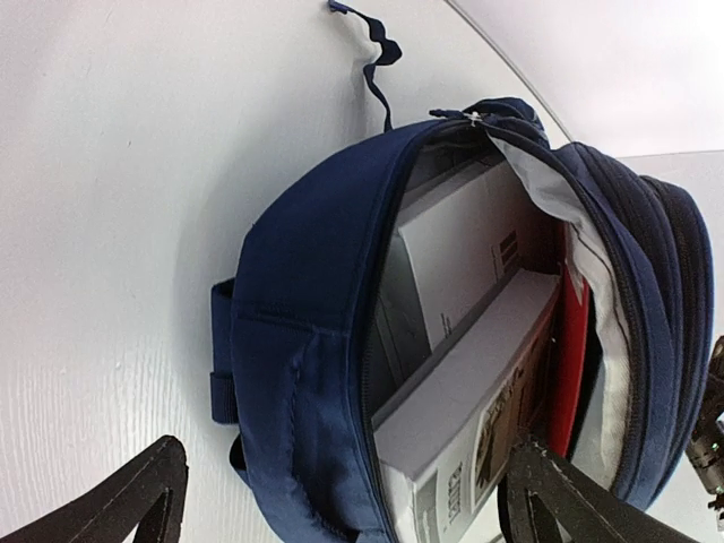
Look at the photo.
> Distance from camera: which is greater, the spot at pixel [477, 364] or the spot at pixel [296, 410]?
the spot at pixel [477, 364]
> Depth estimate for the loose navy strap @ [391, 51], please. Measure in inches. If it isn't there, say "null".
11.4 in
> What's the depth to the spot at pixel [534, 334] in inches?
8.6 in
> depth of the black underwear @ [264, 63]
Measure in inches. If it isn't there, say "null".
null
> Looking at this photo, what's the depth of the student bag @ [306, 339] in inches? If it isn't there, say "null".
5.6 in
